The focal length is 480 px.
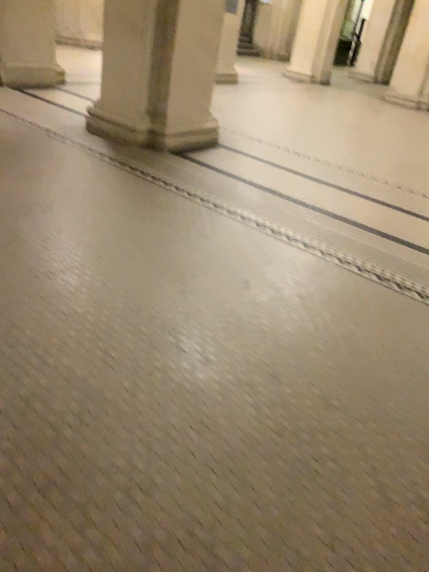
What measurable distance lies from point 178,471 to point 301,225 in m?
2.27

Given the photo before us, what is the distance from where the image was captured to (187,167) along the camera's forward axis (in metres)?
4.14

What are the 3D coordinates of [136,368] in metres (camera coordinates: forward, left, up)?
(1.77, 0.29, -0.33)

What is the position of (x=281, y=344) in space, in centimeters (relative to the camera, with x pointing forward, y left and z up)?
(205, -29, -28)

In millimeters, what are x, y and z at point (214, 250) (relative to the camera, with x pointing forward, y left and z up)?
(2730, -5, 169)

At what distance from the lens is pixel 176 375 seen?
177 centimetres

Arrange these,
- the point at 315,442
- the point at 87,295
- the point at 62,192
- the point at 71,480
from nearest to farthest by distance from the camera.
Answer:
the point at 71,480 → the point at 315,442 → the point at 87,295 → the point at 62,192

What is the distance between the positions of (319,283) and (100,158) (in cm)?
222

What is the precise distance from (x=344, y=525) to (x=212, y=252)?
5.39 feet

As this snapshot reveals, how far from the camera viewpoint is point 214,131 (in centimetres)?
495

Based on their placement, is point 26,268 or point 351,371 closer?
point 351,371

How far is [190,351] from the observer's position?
1902mm

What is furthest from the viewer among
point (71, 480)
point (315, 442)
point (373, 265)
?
point (373, 265)

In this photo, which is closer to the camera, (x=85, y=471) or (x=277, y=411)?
(x=85, y=471)

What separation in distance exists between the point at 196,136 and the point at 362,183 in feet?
5.44

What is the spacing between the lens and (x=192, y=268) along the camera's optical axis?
2.50m

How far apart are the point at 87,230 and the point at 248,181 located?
5.89ft

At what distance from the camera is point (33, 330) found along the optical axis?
1.85m

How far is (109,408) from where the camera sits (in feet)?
5.18

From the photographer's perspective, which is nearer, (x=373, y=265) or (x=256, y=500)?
(x=256, y=500)

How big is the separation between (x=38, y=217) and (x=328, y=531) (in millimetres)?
2217

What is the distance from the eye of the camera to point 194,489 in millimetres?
1364

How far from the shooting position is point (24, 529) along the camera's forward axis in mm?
1187
